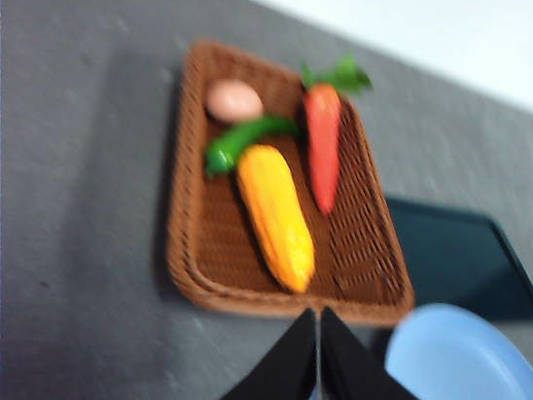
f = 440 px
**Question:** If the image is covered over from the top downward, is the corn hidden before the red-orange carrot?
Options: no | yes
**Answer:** no

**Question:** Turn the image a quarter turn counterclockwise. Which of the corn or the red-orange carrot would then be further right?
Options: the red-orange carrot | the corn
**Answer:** the corn

